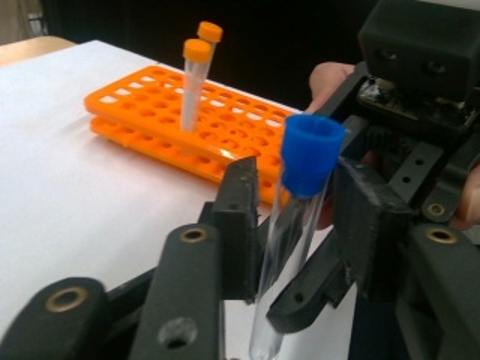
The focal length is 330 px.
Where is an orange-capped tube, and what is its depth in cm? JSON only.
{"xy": [197, 48], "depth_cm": 25.5}
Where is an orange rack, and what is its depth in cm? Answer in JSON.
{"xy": [135, 105], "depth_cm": 32.8}
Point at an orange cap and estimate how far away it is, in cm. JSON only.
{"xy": [210, 32], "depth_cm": 29.6}
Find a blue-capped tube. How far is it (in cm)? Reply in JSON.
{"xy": [290, 216], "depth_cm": 10.2}
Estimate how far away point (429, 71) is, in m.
0.12
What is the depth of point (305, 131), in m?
0.10
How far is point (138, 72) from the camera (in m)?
0.38
